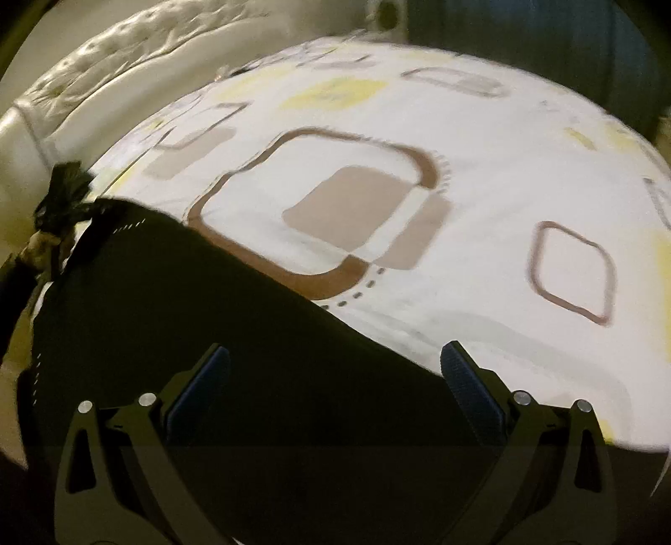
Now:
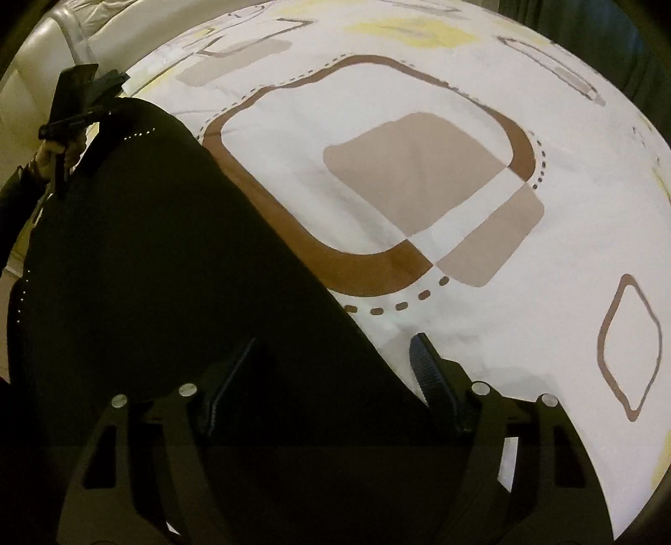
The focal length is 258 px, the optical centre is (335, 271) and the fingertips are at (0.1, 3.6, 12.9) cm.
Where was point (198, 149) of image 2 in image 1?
[187, 230]
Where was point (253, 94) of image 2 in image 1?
[218, 181]
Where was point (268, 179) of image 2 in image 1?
[247, 241]
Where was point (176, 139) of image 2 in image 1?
[165, 224]
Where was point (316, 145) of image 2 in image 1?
[276, 211]
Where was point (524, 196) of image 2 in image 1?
[432, 201]
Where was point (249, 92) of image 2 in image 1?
[214, 179]
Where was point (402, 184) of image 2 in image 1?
[341, 221]
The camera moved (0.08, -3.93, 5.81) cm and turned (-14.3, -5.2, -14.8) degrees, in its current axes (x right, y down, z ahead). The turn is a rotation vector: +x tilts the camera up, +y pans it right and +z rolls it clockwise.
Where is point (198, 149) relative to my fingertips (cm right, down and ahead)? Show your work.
In image 1: (187, 230)
Lens distortion: too large to triangulate
Depth ≈ 17.8 cm
Right of the camera ≈ -11.6 cm
Down from the camera ≈ -10.3 cm
From the fingertips = (right, down, depth) - fingertips = (-11.6, -10.3, 17.8) - (0.1, 3.6, 12.9) = (-11.7, -13.9, 4.9) cm
Would the fingertips close on that exact spot? no
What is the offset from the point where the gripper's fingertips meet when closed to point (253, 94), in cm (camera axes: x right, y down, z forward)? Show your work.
In image 1: (218, 181)
Lens distortion: too large to triangulate
Depth ≈ 21.5 cm
Right of the camera ≈ -8.5 cm
Down from the camera ≈ -18.5 cm
From the fingertips = (right, down, depth) - fingertips = (-8.5, -18.5, 21.5) - (0.1, 3.6, 12.9) = (-8.6, -22.1, 8.6) cm
Would the fingertips close on that exact spot? no
